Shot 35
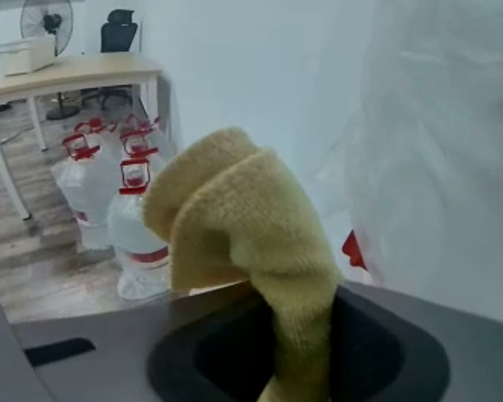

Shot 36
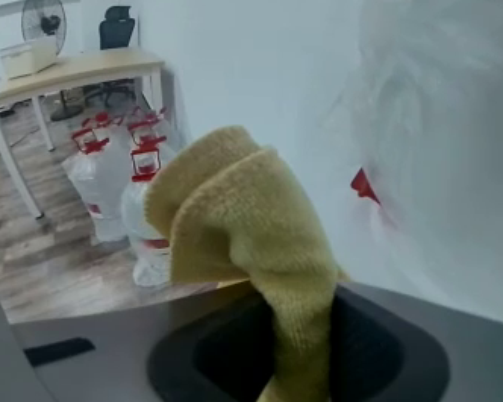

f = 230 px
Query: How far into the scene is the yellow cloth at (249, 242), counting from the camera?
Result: About 6.9 centimetres.
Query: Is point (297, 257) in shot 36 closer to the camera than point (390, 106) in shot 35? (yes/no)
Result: Yes.
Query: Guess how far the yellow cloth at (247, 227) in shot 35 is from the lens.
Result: About 6.7 centimetres.
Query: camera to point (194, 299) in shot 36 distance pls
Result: About 7.1 centimetres.
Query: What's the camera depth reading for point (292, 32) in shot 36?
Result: About 38.0 centimetres.
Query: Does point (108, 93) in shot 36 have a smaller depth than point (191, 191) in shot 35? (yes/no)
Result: No.
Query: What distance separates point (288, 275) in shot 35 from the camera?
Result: About 6.9 centimetres.
